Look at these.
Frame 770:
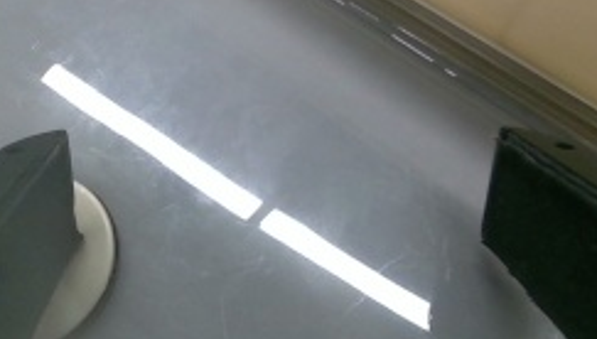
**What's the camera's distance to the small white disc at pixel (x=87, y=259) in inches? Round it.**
4 inches

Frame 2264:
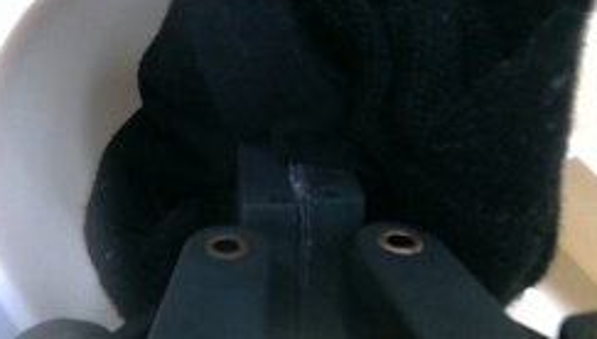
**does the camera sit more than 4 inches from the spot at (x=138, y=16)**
No

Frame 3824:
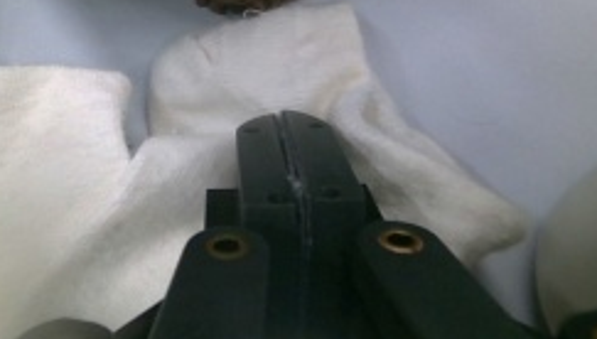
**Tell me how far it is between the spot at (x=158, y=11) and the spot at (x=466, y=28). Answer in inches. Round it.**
3 inches

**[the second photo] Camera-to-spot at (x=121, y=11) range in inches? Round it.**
3 inches

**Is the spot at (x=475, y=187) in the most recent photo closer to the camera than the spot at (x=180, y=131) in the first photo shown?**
Yes

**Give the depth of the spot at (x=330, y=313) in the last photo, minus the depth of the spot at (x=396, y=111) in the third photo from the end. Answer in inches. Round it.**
-2 inches

